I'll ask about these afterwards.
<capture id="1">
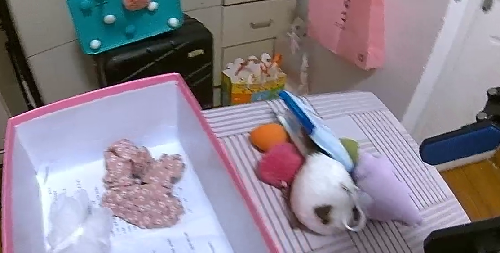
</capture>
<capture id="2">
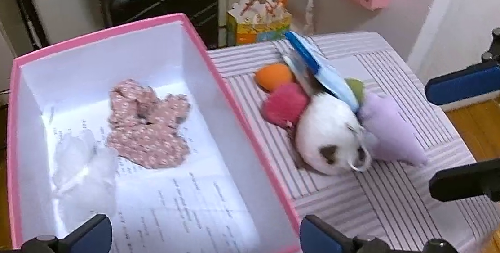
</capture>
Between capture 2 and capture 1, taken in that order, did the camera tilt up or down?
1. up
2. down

1

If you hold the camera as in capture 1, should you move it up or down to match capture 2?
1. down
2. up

1

